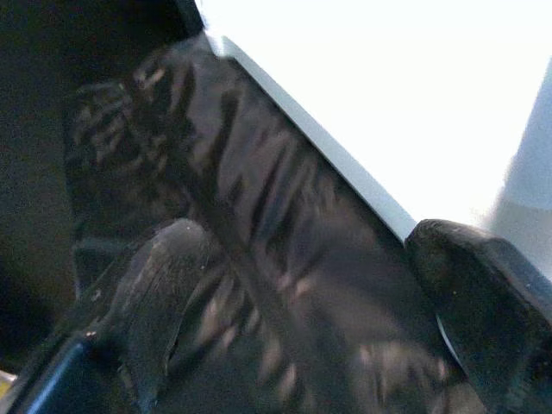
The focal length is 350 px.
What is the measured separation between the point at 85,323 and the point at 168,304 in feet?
0.07

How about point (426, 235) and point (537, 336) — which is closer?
point (537, 336)

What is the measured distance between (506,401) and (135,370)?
0.229ft

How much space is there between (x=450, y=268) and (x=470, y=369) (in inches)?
0.86

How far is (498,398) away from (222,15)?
454 millimetres

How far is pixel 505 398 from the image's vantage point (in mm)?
65

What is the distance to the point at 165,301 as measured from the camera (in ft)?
0.25

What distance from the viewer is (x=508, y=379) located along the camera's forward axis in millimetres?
64

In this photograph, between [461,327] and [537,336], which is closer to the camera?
[537,336]

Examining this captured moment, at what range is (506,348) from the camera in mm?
64

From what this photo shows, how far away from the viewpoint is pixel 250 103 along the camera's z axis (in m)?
0.30

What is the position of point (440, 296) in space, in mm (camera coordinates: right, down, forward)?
(40, 22, 88)

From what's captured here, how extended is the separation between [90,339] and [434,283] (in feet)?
0.26

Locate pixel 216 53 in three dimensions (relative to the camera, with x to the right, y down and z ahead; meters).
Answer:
(-0.074, -0.177, 0.401)

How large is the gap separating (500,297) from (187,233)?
71 millimetres

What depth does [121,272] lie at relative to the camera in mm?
68

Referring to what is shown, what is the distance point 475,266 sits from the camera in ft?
0.24

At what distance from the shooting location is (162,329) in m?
0.07

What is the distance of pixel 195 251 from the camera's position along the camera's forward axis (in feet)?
0.31

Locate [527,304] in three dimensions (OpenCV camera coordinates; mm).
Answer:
(42, 17, 59)
